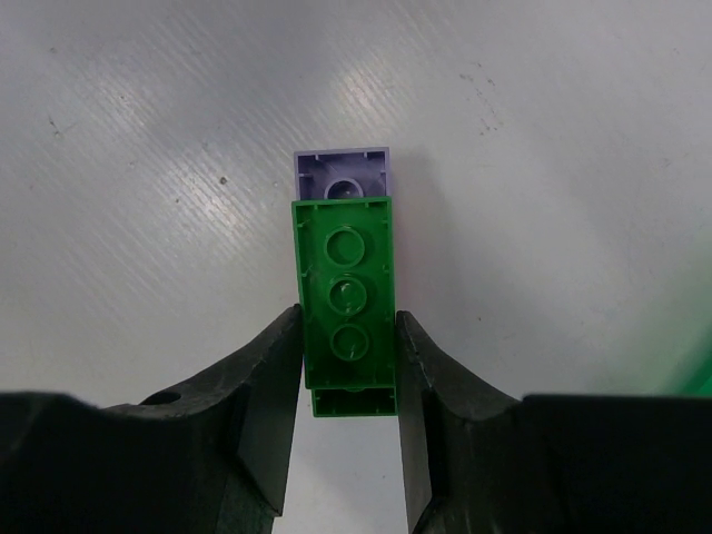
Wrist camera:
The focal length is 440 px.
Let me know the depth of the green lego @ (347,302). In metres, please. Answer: Approximately 0.134 m
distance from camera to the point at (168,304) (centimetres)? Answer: Approximately 19.3 cm
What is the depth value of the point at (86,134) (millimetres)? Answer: Approximately 180 mm
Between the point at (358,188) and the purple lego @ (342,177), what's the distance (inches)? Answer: Approximately 0.3 in
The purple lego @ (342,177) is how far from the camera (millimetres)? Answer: Approximately 143 mm
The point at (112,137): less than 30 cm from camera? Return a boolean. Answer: True
